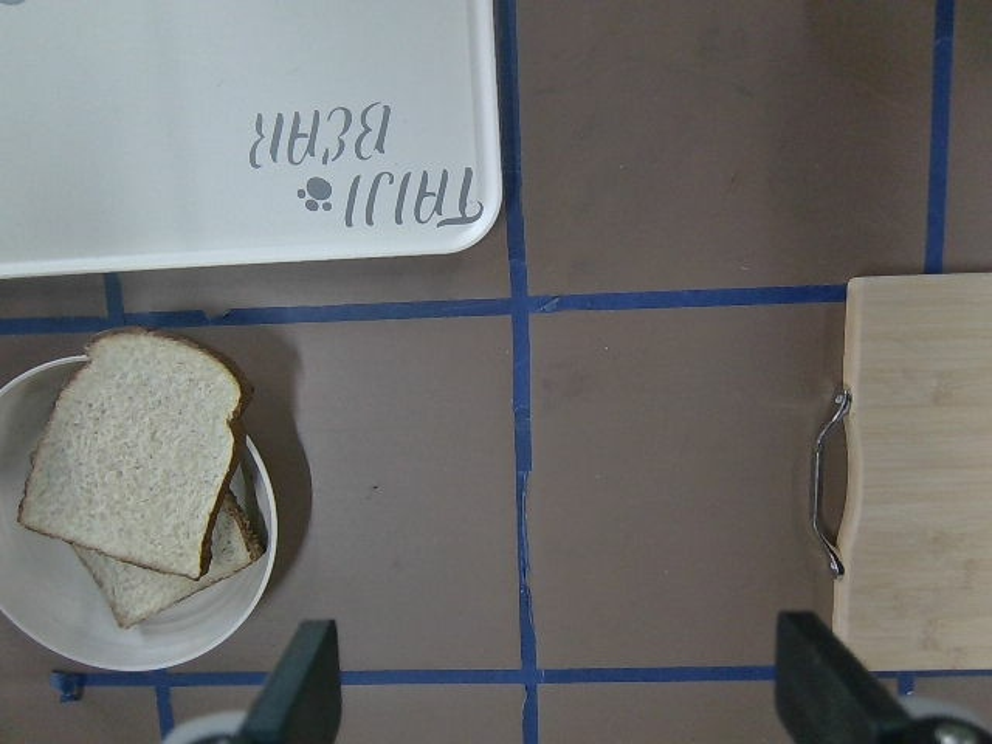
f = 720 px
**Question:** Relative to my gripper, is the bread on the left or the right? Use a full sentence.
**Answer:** The bread is positioned to the gripper's left.

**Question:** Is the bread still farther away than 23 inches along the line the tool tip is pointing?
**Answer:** no

